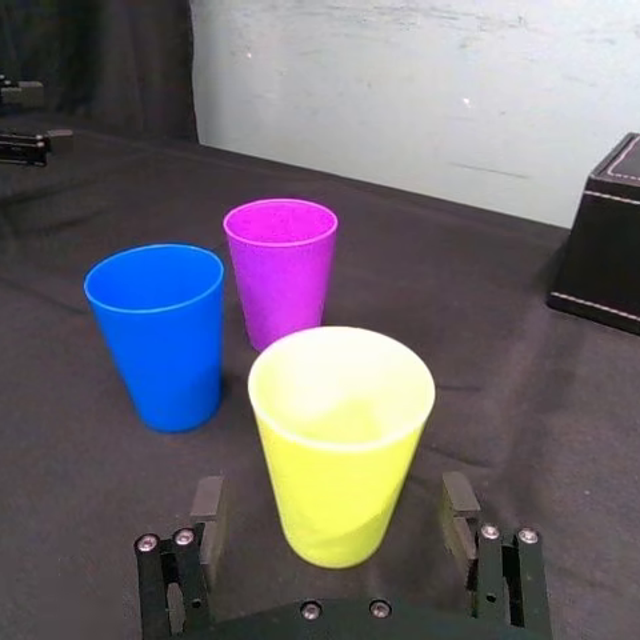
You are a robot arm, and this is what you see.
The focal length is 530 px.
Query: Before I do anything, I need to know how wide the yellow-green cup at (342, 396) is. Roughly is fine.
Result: 2 inches
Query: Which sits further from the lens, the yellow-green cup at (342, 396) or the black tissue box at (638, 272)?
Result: the black tissue box
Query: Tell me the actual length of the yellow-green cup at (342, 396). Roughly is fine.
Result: 4 inches
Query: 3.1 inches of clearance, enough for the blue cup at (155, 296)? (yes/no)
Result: yes
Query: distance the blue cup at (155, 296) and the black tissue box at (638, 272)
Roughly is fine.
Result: 11 inches
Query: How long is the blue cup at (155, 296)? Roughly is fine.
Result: 4 inches
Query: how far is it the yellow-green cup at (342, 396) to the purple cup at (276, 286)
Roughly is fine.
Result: 4 inches
